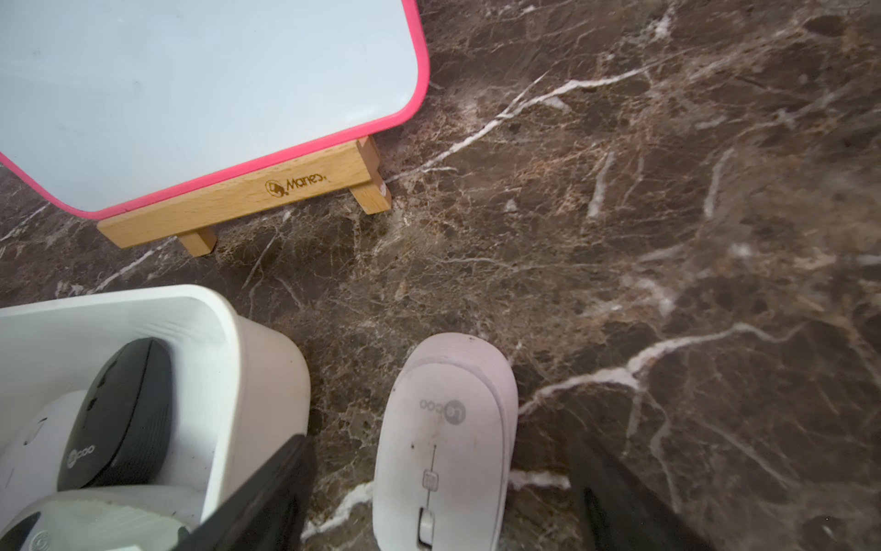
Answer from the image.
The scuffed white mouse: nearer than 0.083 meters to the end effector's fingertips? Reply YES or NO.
YES.
